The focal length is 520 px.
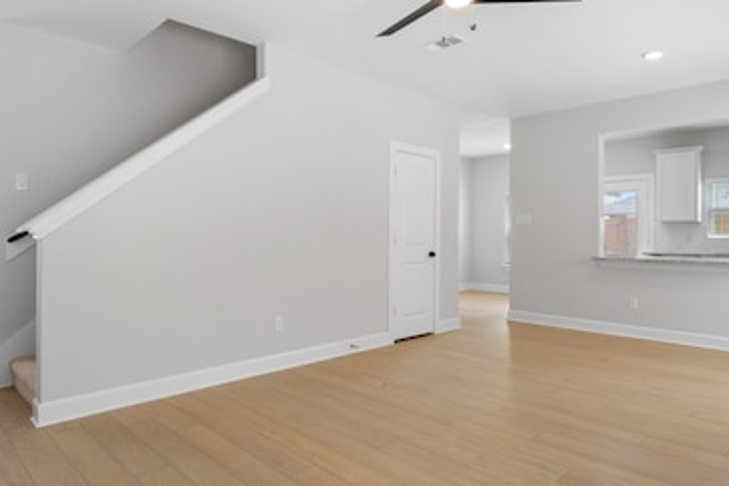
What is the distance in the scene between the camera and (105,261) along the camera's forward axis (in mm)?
3293

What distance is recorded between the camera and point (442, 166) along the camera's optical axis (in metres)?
6.14

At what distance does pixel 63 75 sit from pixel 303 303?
2714mm

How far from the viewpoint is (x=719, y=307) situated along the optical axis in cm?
543

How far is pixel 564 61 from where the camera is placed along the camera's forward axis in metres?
4.75

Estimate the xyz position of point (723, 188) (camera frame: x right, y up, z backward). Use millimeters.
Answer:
(5119, 786, -7640)

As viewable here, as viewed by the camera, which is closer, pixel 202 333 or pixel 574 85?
pixel 202 333

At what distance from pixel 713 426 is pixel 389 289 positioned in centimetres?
293

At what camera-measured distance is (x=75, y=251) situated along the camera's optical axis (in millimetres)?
3157

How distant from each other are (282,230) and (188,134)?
1155 millimetres

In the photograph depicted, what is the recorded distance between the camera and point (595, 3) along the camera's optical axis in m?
3.53

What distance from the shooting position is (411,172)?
18.8 ft

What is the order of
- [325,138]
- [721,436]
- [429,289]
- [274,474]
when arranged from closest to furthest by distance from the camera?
[274,474], [721,436], [325,138], [429,289]

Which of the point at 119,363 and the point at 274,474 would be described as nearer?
the point at 274,474

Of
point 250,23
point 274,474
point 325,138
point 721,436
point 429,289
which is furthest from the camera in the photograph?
point 429,289

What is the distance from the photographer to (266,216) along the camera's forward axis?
14.1 feet

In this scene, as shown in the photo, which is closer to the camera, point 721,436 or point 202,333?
point 721,436

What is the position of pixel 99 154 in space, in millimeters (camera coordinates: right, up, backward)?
(-2257, 752, -4243)

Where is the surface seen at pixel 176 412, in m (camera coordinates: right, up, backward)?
(-1.23, -1.09, -3.29)

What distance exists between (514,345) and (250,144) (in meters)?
3.37

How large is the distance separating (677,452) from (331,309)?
9.34 feet

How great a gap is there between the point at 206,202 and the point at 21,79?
67.5 inches

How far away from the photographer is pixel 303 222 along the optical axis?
15.0 ft
